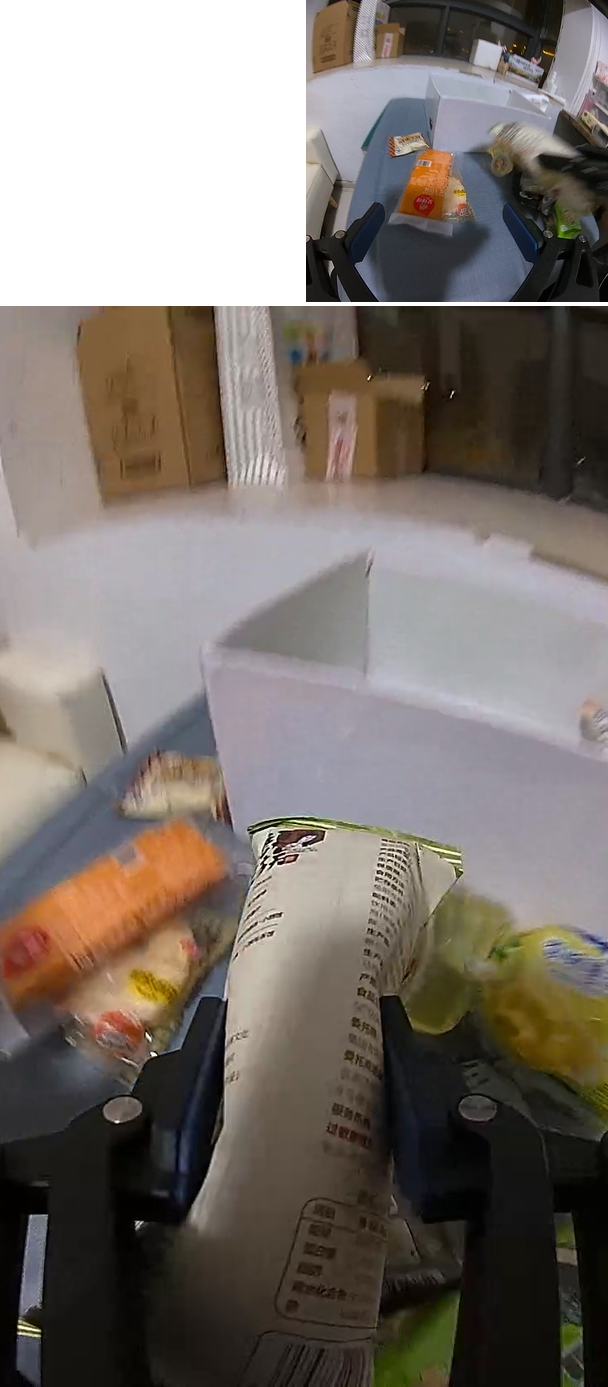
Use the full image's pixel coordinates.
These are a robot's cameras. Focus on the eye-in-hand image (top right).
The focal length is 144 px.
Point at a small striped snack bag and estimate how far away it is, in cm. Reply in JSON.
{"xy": [408, 144], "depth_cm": 27.4}
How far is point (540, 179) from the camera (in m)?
0.150
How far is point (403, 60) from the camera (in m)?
0.504
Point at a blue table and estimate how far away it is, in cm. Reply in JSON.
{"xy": [424, 261], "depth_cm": 14.6}
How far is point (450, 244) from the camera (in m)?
0.168
